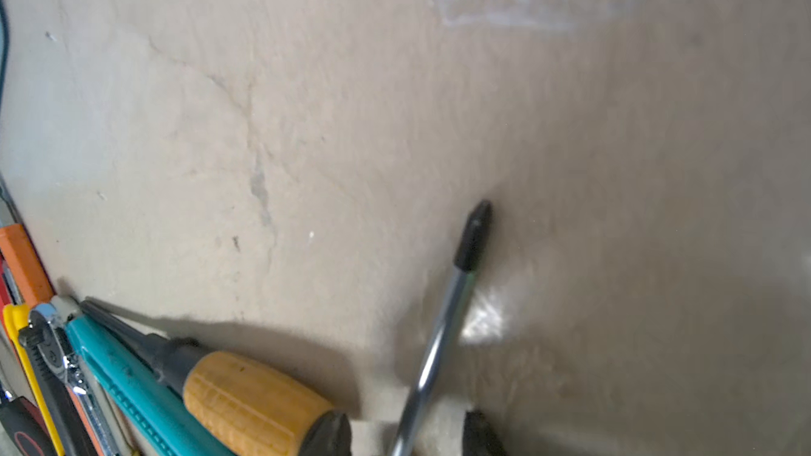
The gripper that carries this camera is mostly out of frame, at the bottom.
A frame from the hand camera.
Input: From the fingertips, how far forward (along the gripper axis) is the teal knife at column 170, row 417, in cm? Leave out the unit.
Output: 4.8
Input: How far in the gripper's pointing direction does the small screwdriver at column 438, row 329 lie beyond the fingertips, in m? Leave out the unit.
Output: 0.008
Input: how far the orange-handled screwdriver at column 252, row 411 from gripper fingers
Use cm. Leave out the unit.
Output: 4.3
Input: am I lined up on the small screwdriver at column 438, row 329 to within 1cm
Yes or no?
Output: No.
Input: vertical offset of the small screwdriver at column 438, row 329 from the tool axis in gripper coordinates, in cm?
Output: 2.5 up
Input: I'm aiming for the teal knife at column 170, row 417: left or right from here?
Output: left
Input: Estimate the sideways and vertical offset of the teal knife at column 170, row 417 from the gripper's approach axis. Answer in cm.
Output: 9.0 left, 5.3 down
